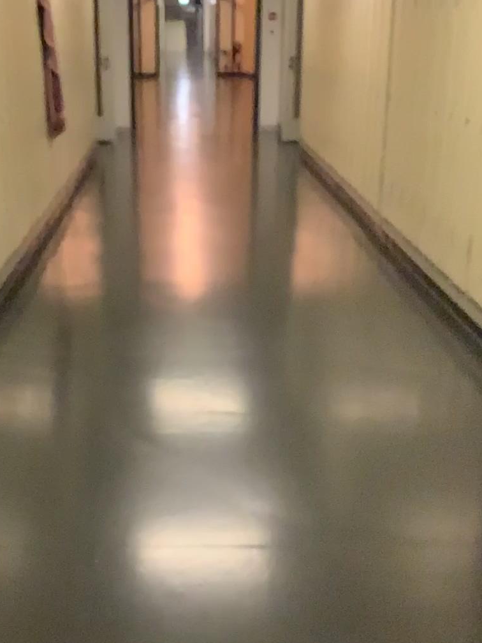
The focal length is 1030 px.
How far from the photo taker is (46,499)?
125 inches

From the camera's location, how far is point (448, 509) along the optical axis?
10.4 ft

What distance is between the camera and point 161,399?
407 centimetres

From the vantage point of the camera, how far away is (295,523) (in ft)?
10.00

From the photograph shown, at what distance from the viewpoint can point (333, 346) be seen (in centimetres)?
477

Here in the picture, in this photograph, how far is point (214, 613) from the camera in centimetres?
256

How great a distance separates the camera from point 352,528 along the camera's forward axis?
3.02 m

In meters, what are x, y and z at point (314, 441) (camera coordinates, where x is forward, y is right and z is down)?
(3.66, 0.26, 0.43)

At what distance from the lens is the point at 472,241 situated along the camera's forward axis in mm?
4883

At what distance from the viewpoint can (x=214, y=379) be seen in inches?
169
